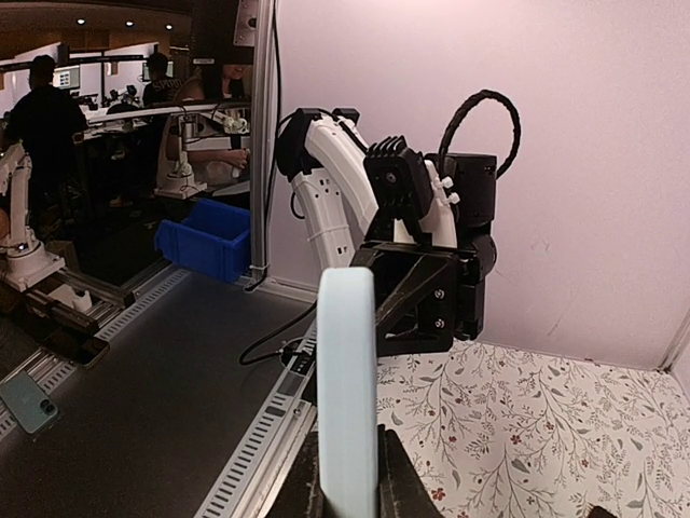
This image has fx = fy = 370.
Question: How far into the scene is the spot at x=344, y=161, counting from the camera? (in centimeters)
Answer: About 43.8 centimeters

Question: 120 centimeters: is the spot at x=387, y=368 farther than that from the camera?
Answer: No

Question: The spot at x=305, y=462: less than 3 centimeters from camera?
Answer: No

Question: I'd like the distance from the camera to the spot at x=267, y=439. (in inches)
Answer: About 17.9 inches

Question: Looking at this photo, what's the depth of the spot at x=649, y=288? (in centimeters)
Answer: About 60.3 centimeters

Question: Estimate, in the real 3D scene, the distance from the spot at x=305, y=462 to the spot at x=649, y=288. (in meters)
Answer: About 0.849 meters

